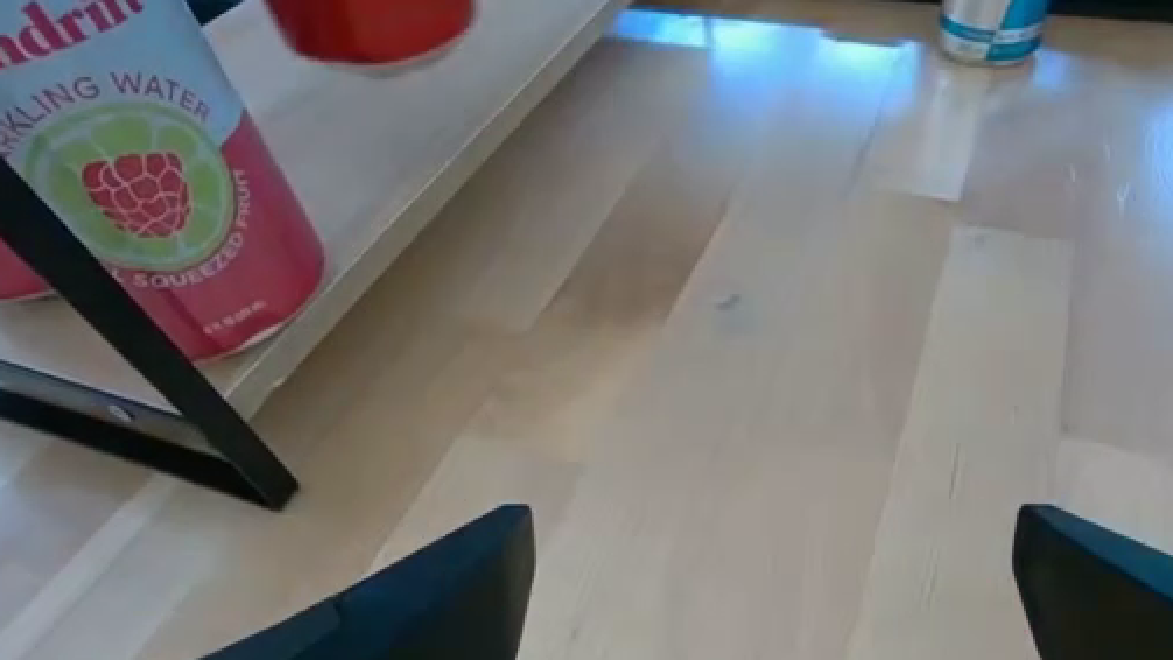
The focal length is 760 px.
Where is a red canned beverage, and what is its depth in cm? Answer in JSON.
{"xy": [85, 78], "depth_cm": 15.5}
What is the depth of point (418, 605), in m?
0.07
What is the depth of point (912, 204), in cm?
31.6
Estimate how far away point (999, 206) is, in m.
0.31
